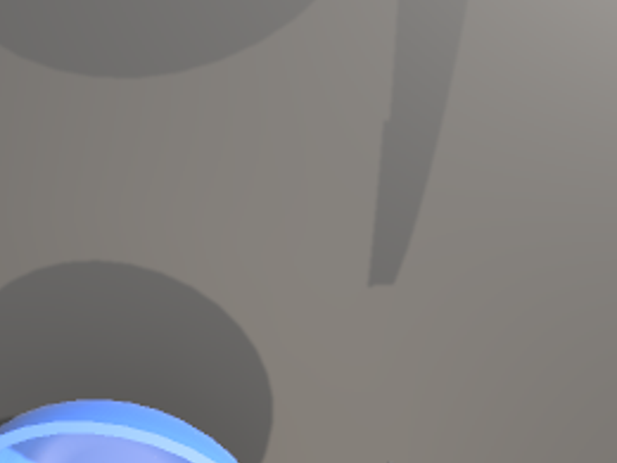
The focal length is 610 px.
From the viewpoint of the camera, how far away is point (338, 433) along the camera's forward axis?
0.149 meters

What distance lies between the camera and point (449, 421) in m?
0.152

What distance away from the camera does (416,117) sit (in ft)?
0.406

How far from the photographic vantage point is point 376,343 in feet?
0.462

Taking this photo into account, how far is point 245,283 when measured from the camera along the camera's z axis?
132mm

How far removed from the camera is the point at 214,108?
119 millimetres

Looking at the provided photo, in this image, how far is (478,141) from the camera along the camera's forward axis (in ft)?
0.416
